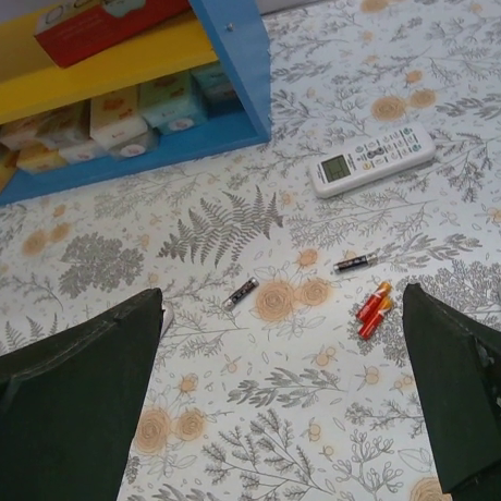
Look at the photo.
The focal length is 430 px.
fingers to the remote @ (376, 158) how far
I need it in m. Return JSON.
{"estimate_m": 0.335}
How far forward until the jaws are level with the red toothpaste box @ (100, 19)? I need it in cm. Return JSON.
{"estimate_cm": 39.1}
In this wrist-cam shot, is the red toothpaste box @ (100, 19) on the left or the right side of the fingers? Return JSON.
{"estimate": "left"}
